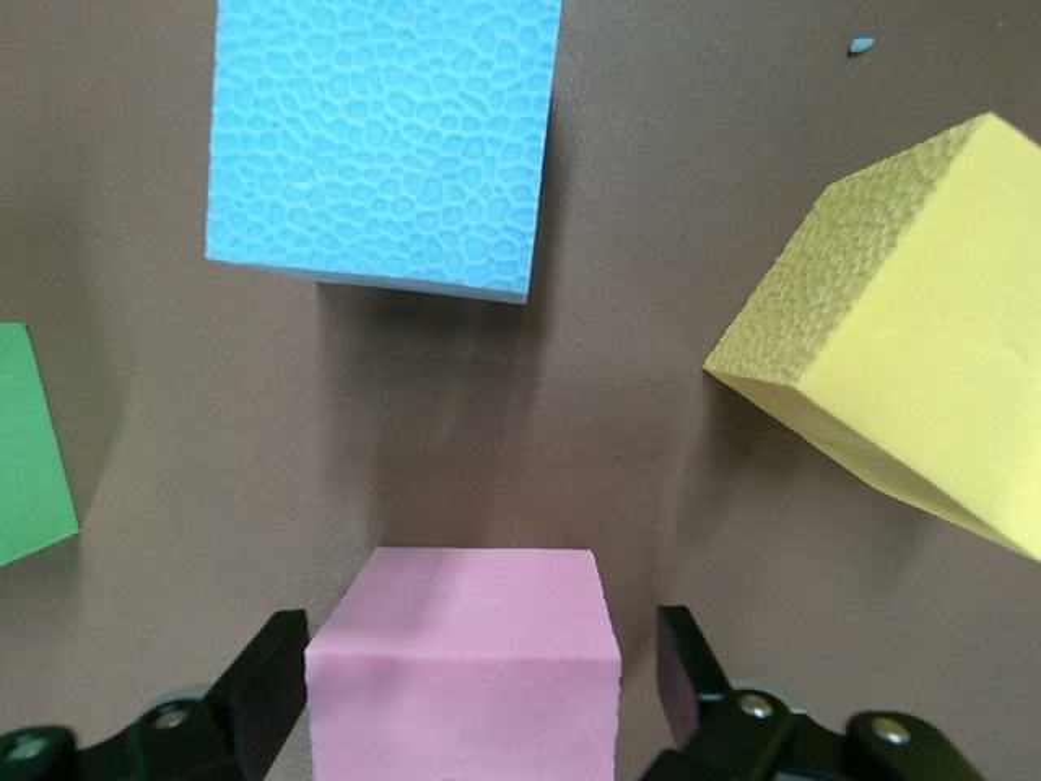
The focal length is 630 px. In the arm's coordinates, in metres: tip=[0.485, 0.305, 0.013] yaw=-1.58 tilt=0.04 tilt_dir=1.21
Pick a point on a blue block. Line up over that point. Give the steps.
Blue block: at (383, 139)
Spot straight below the gripper: (483, 622)
Gap right in the image ≈ -0.012 m
Gap up in the image ≈ 0.109 m
Image right, in the arm's axes = (cos(yaw), sin(yaw)) = (cos(-1.58), sin(-1.58)) = (-0.009, -1.000)
Image up, in the arm's axes = (-sin(yaw), cos(yaw)) = (1.000, -0.009)
Move = gap right × image right + gap up × image up = -0.012 × (-0.009, -1.000) + 0.109 × (1.000, -0.009) = (0.109, 0.011) m
Target = tip + move = (0.485, 0.305) + (0.109, 0.011) = (0.594, 0.316) m
Length of the move = √(0.109² + 0.011²) = 0.110 m
Lined up to begin with (within 0.02 m)? 0.110 ≥ 0.02, so no
